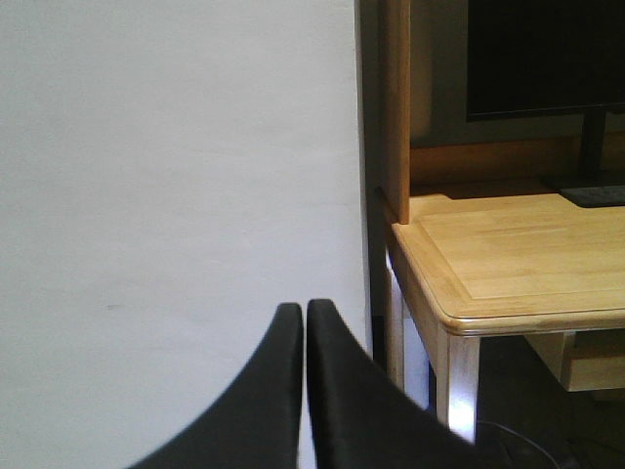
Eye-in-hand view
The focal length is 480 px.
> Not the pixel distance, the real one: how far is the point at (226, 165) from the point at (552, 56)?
About 56.3 centimetres, straight-line.
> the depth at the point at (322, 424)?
Roughly 8.4 centimetres from the viewpoint.
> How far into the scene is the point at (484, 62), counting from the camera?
The depth is 80.0 centimetres.
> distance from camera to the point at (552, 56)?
Roughly 79.8 centimetres.
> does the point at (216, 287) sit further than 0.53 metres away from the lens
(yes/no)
yes
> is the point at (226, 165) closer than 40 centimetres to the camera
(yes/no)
no
